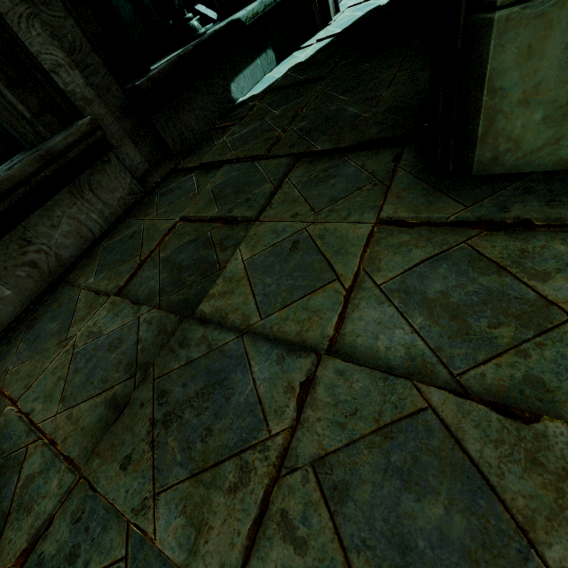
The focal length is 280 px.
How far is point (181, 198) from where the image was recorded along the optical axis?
261cm

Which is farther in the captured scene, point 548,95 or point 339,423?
point 548,95

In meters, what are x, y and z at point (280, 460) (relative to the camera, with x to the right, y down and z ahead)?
(-0.01, 0.59, 0.95)

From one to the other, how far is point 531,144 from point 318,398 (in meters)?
1.43

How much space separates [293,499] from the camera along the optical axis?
88 centimetres

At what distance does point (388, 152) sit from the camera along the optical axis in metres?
1.90

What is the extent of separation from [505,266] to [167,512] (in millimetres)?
1538

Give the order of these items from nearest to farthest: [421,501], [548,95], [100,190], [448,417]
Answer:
[421,501]
[448,417]
[548,95]
[100,190]

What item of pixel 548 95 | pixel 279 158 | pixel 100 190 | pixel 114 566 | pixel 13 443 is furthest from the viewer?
pixel 100 190

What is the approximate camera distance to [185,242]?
2125 mm

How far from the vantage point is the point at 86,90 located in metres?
2.42

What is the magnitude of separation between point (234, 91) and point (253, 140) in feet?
5.14

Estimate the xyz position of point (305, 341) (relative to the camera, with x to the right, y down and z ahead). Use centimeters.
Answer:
(9, 24, 120)

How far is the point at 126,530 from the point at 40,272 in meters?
2.06

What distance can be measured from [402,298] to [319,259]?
1.50 ft

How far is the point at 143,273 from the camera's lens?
2064 mm

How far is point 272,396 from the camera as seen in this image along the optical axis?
3.54 ft

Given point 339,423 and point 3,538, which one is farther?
point 3,538

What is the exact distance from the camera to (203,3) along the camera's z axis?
9961 mm

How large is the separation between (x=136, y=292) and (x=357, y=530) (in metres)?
1.79

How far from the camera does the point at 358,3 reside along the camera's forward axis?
5020 mm

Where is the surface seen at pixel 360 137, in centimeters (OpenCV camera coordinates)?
(54, -104, 201)

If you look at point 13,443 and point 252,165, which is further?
point 252,165
